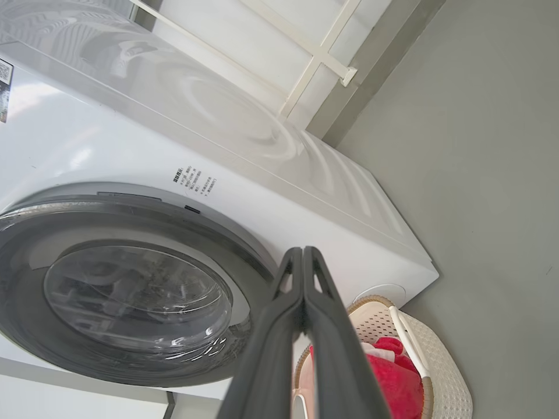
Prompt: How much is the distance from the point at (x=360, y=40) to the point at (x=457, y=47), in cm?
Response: Around 49.7 centimetres

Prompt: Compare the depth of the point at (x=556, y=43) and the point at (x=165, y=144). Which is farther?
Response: The point at (x=556, y=43)

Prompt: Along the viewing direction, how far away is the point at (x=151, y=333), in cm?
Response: Around 58.7 centimetres

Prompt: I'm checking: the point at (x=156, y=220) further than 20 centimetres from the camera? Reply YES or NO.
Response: YES

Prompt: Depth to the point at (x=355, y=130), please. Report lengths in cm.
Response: Around 105.8 centimetres

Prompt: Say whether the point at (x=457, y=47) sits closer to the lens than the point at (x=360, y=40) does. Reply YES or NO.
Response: YES

